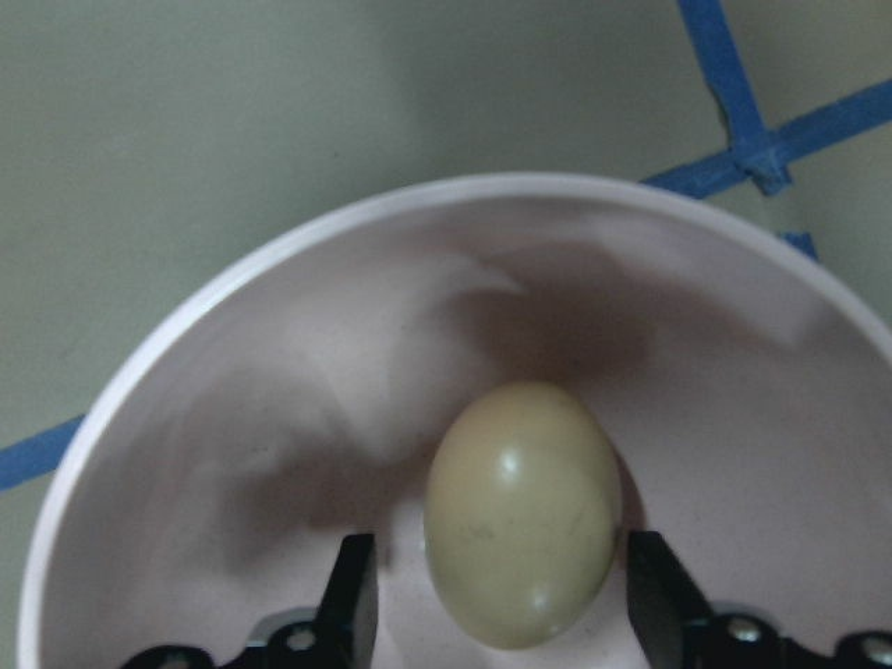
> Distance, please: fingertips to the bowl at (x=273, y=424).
Around 6.6 cm, I'd say.
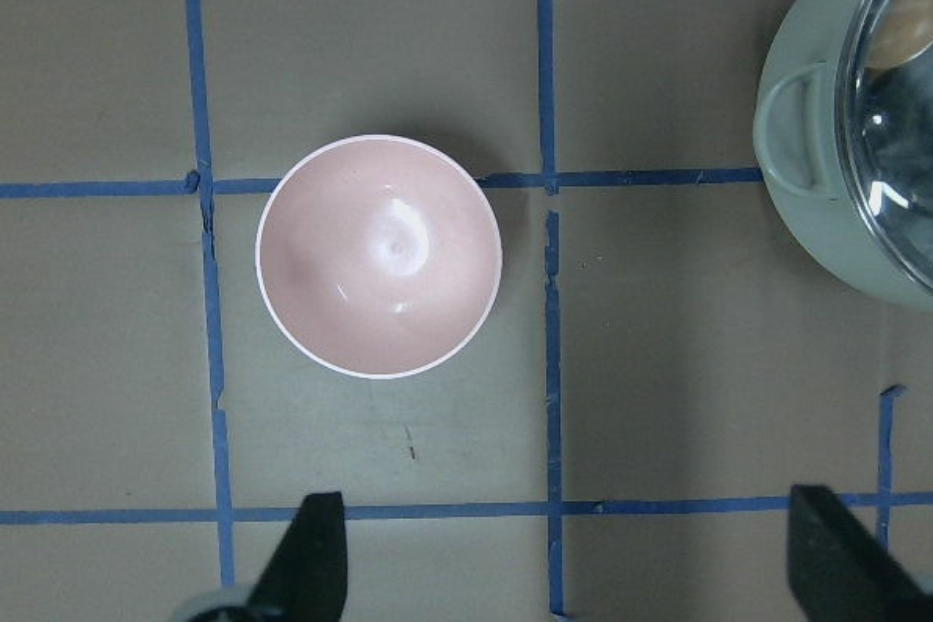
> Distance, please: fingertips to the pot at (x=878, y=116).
Around 40.5 cm, I'd say.
